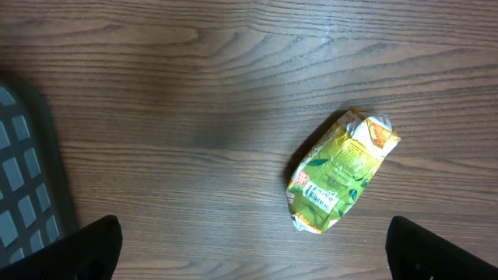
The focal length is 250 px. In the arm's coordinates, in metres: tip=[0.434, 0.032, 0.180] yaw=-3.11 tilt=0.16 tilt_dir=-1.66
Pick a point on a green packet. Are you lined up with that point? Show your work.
Green packet: at (338, 167)
Spot straight below the gripper: (246, 120)
Error right in the image ≈ 0.089 m
Error up in the image ≈ -0.036 m
Image right, in the arm's axes = (cos(yaw), sin(yaw)) = (cos(-3.11), sin(-3.11)) = (-1.000, -0.032)
Image up, in the arm's axes = (-sin(yaw), cos(yaw)) = (0.032, -1.000)
Move = error right × image right + error up × image up = 0.089 × (-1.000, -0.032) + (-0.036) × (0.032, -1.000) = (-0.090, 0.033) m
New position = tip + move = (0.434, 0.032) + (-0.090, 0.033) = (0.344, 0.065) m
Distance to move = √((-0.090)² + 0.033²) = 0.096 m
Lined up (within 0.02 m)? 0.096 ≥ 0.02, so no
